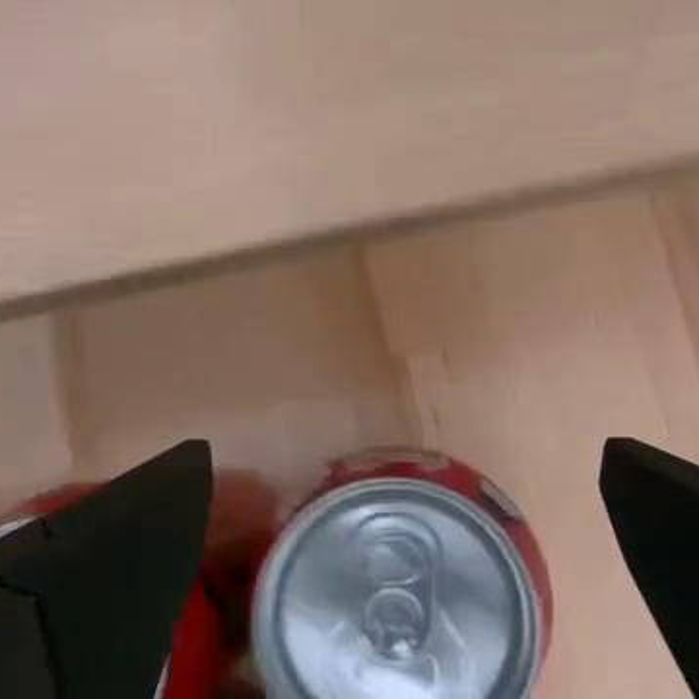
- wrist-cam fingertip alignment to the red can @ (399, 571): left by 1mm, then down by 30mm
- forward fingertip travel left to the red can @ (399, 571): 7mm
